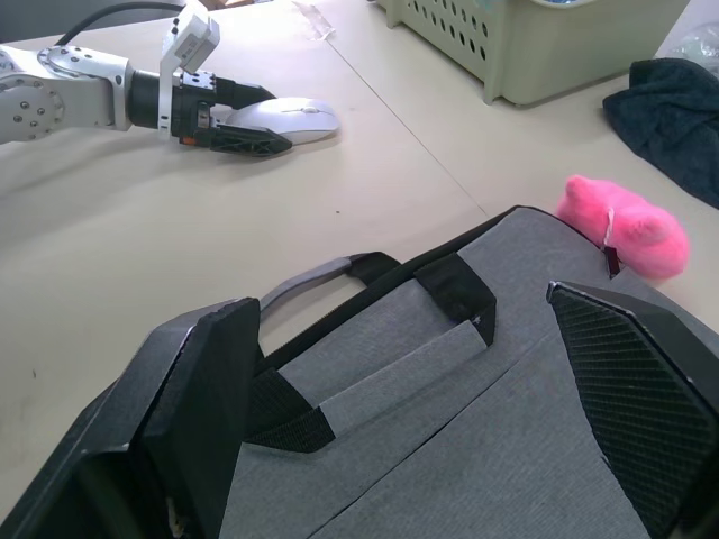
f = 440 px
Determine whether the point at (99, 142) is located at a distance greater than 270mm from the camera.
yes

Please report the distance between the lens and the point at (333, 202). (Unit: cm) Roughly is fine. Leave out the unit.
39

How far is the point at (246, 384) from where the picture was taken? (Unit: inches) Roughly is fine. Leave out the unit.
4

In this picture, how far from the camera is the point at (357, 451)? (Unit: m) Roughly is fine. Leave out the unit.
0.22

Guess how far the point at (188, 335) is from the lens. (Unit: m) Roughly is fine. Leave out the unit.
0.07

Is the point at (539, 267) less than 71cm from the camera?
yes

